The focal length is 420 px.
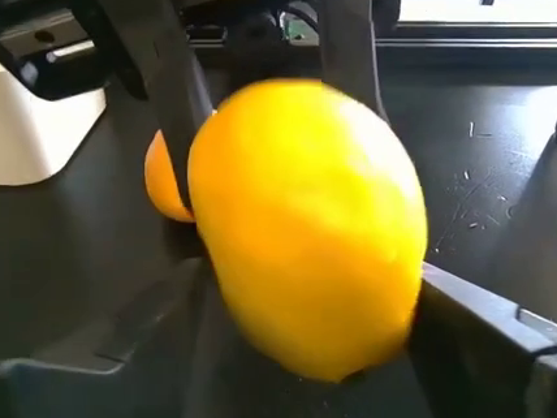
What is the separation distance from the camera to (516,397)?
0.209 feet

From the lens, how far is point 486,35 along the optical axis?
435 millimetres

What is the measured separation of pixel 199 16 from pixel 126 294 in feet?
0.45

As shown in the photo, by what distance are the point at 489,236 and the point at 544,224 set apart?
37mm

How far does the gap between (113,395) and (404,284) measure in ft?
0.18

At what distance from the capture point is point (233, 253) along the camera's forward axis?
0.277ft

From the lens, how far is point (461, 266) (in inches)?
8.87

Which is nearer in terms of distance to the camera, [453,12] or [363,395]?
[363,395]

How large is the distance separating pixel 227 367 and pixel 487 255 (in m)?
0.15

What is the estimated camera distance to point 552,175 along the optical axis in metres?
0.28

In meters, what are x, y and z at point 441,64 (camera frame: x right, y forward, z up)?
(0.158, 0.412, 0.140)

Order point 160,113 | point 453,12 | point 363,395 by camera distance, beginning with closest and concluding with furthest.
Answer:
point 160,113
point 363,395
point 453,12

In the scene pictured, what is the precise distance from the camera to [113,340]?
6.3 cm

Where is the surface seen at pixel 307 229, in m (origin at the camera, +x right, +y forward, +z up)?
(0.005, 0.078, -0.004)

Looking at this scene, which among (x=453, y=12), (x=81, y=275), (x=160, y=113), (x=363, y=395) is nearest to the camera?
(x=160, y=113)

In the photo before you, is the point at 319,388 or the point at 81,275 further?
the point at 81,275

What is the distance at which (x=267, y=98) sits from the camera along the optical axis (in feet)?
0.29

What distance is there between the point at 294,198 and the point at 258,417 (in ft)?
0.41

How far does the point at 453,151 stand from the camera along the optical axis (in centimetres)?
30.3

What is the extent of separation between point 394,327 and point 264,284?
28 millimetres

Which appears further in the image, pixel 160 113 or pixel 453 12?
pixel 453 12

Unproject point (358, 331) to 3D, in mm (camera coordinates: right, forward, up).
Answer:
(16, 84, -24)

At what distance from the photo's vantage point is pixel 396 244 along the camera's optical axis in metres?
0.08
